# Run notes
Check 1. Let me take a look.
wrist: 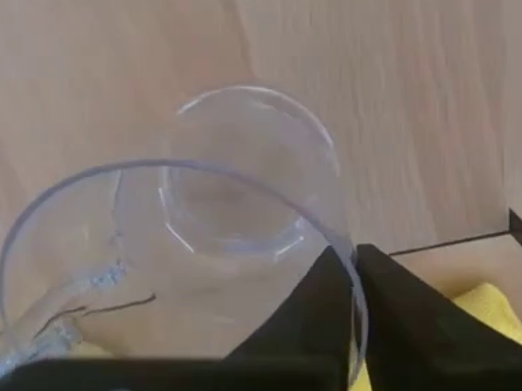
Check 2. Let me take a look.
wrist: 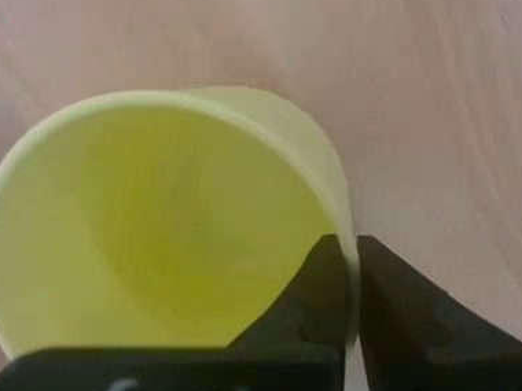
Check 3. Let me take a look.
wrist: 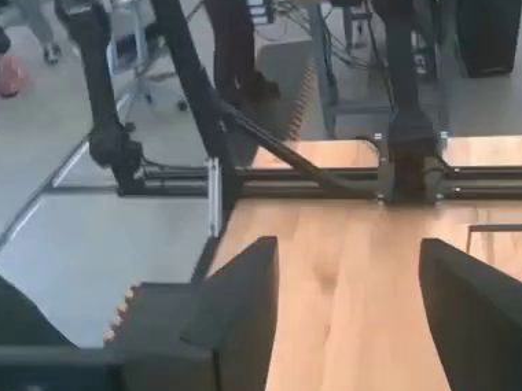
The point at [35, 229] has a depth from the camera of 241.5 centimetres.
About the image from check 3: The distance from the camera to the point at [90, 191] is 258.1 centimetres.
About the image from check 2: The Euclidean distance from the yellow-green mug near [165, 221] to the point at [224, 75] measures 10.5 centimetres.
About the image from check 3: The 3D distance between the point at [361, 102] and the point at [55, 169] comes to 185.8 centimetres.
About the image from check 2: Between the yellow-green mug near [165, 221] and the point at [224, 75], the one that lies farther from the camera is the point at [224, 75].
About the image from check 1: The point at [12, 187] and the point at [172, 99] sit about 9.3 centimetres from each other.
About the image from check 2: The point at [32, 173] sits 11.1 centimetres from the camera.
